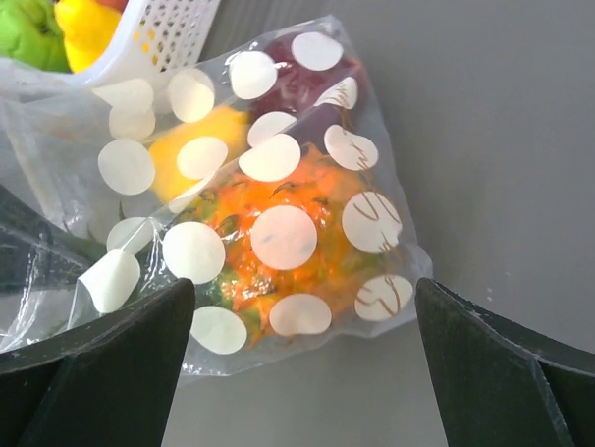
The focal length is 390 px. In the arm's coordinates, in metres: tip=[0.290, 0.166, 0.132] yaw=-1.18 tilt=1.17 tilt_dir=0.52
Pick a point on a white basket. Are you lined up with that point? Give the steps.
White basket: pixel (162, 30)
Where the gripper would land, going straight down: (327, 298)
Offset right in the picture: about -0.125 m
Offset up in the picture: about 0.196 m
Picture right, in the arm's axes = (cos(yaw), sin(yaw)) = (cos(-1.18), sin(-1.18)) = (0.381, -0.925)
Picture up, in the arm's axes = (-sin(yaw), cos(yaw)) = (0.925, 0.381)
Move = offset right * picture right + offset up * picture up = -0.125 * (0.381, -0.925) + 0.196 * (0.925, 0.381) = (0.134, 0.190) m
Goal = tip + move = (0.290, 0.166) + (0.134, 0.190) = (0.424, 0.356) m
Distance to move = sqrt(0.134^2 + 0.190^2) = 0.232 m
Lined up (within 0.02 m)? 0.232 >= 0.02, so no
